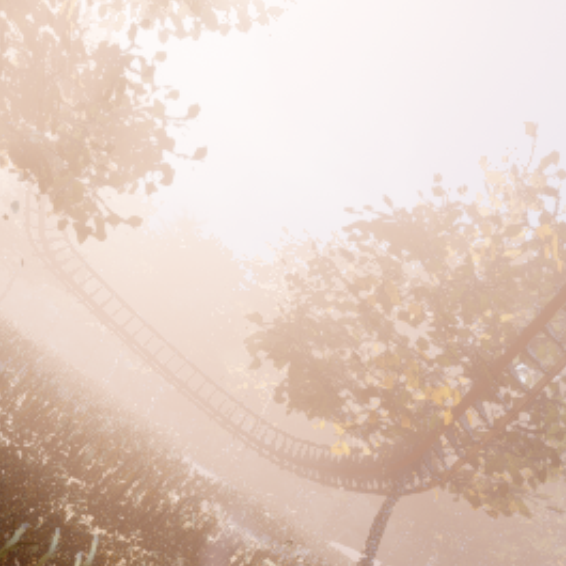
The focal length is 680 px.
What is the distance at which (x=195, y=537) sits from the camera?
1982 cm

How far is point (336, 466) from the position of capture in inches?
1381

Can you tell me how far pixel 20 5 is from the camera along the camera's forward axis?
50.8 ft

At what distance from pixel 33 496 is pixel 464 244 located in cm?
2655

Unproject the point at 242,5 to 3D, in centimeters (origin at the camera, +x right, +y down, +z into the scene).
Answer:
(-129, -768, 2213)

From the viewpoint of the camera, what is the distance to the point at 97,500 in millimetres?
16574

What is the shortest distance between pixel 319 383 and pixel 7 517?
64.6 ft

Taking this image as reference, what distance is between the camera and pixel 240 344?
63850mm

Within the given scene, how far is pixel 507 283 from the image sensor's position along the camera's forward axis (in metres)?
26.2

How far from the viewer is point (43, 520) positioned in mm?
11796

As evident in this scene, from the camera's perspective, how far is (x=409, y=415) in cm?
2420

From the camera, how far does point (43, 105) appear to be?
634 inches

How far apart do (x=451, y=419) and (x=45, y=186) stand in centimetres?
1551

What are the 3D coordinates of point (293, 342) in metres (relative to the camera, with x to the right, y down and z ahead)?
(0.41, 2.87, 30.29)

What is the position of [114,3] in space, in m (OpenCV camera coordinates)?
(-4.34, -6.73, 18.98)

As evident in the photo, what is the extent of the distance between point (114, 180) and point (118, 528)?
8.86 m
